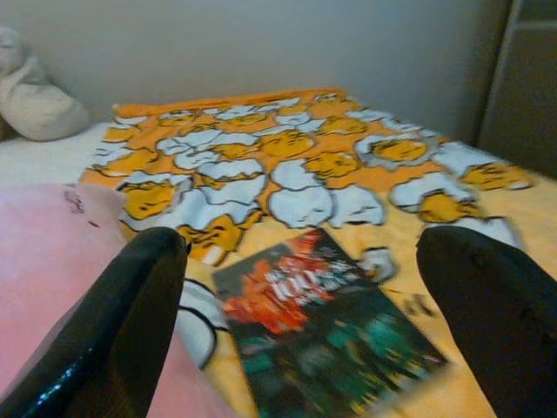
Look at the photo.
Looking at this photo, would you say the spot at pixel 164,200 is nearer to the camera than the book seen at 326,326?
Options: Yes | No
No
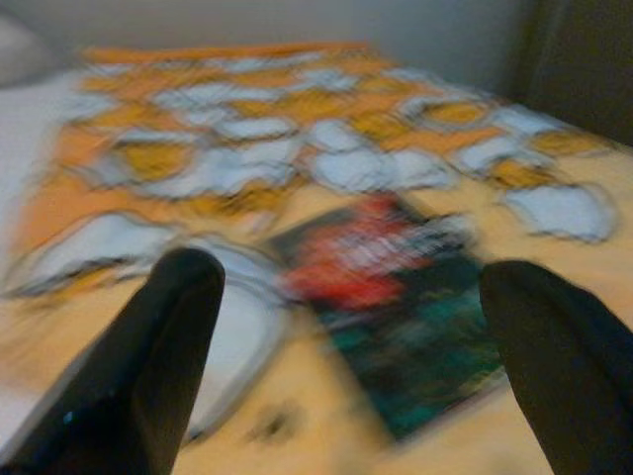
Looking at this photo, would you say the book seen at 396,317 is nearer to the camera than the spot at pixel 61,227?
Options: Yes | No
Yes
